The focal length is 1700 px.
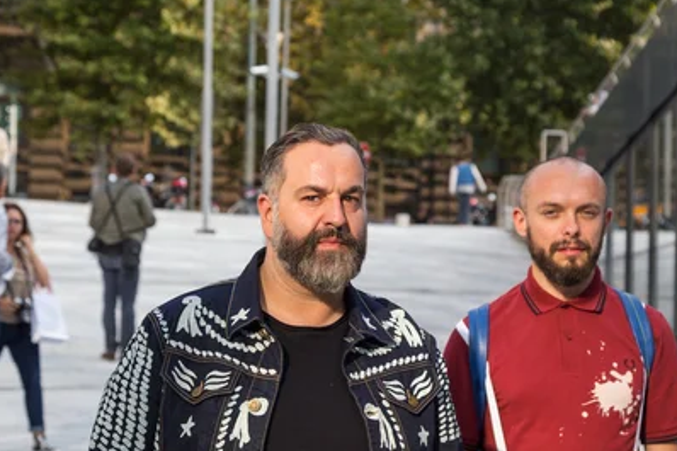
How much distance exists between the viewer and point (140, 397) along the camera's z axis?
2923 mm

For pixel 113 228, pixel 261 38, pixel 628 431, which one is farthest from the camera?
pixel 261 38

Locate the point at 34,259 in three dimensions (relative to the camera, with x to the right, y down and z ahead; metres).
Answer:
(-1.76, 0.20, 9.95)

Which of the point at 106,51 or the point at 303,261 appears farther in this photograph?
the point at 106,51

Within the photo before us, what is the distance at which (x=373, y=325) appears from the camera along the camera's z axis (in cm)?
302

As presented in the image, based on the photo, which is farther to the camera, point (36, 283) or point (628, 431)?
point (36, 283)

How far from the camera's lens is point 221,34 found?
48.5 meters

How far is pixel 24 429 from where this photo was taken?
1059 centimetres

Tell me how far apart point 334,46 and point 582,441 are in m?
46.1

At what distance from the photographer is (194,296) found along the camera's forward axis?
303 cm

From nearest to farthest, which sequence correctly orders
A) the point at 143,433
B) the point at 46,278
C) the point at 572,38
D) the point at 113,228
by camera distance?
the point at 143,433, the point at 46,278, the point at 113,228, the point at 572,38

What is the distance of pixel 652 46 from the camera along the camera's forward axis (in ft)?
49.5

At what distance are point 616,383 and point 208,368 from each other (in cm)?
129

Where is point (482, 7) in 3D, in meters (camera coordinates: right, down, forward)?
(3.79, -5.74, 44.75)

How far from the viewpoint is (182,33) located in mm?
46794

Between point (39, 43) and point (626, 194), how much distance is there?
115 feet

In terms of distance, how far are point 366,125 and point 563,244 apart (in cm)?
4403

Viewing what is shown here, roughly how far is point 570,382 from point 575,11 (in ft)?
131

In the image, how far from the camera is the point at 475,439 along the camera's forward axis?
12.9 ft

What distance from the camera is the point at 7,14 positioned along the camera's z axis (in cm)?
5243

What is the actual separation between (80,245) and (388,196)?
1166 inches

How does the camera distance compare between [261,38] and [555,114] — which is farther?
[261,38]

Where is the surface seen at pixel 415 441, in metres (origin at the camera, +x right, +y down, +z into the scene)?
(0.14, 0.38, 2.99)
